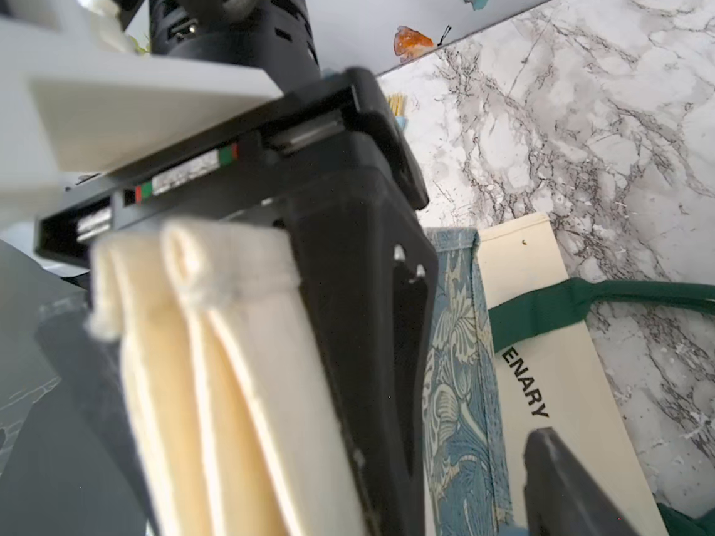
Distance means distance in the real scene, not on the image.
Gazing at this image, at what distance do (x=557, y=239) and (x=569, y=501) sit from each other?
0.37 m

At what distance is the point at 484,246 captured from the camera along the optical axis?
1.396ft

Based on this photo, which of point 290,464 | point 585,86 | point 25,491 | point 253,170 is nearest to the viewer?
point 290,464

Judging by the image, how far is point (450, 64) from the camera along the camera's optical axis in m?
0.55

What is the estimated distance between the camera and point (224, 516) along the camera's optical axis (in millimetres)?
63

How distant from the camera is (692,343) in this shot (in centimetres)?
32.9

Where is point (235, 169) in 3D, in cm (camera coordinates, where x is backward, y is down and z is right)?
(-9.4, -2.1, -2.6)

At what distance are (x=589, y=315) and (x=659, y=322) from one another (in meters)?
0.06

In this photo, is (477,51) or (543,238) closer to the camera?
(543,238)

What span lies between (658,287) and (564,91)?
25.5 centimetres

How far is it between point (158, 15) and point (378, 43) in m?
0.57

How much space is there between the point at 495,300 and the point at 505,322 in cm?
2.8

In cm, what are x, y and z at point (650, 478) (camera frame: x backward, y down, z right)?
(-30.8, 14.6, 22.0)

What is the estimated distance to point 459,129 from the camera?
19.80 inches

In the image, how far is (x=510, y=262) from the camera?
410mm

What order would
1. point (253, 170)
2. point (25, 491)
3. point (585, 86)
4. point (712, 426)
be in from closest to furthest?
point (253, 170) → point (712, 426) → point (585, 86) → point (25, 491)

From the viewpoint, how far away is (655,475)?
30.8 cm

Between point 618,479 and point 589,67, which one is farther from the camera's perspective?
point 589,67

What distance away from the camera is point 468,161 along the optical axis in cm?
47.8

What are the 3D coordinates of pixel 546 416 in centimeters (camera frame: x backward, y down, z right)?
(-34.5, 11.3, 15.7)

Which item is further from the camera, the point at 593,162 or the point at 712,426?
the point at 593,162

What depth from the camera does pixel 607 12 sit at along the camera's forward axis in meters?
0.50

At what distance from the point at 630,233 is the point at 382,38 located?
17.55 inches
